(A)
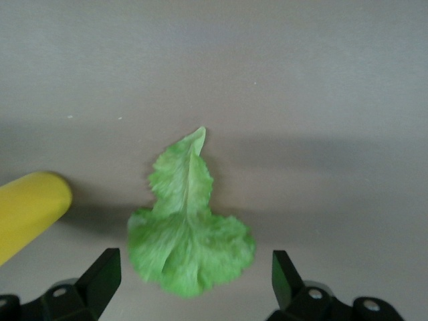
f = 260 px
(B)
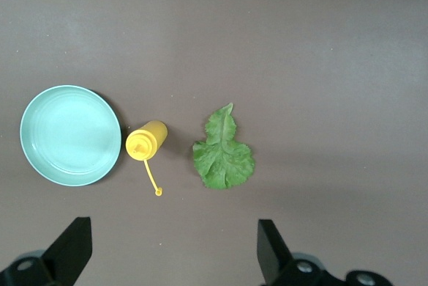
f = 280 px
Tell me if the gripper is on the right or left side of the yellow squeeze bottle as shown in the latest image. Right.
